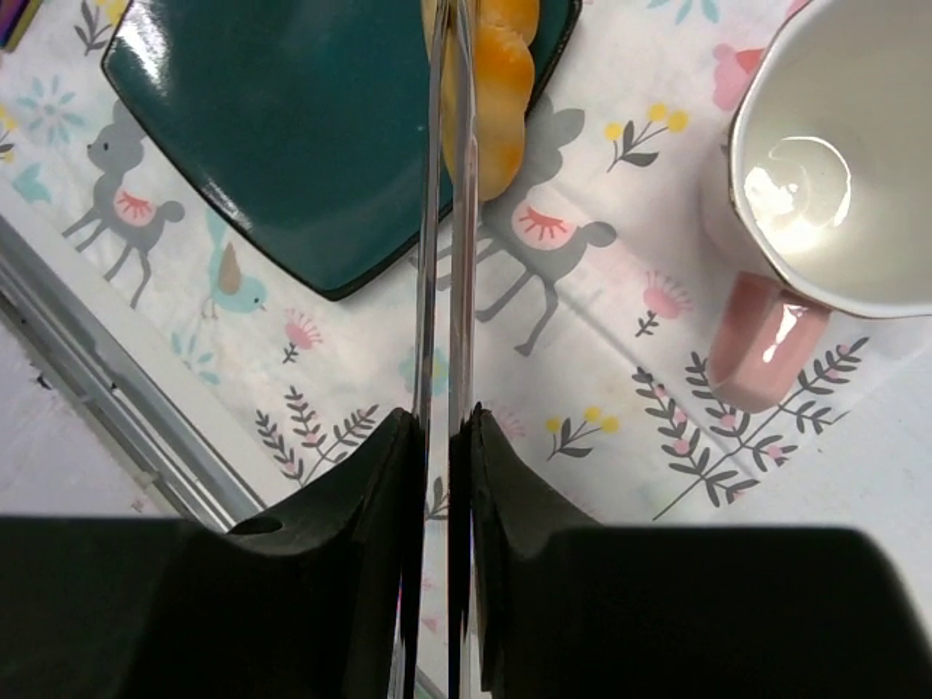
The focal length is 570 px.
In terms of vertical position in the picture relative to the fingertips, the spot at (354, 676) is further down.
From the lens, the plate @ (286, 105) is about 10.5 inches away.
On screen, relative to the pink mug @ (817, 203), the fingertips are lower.
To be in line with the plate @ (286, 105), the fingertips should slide 3.1 inches to the left.
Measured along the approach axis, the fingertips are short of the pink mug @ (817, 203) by 4.2 inches.
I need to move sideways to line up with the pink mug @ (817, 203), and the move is 5.7 inches to the right.
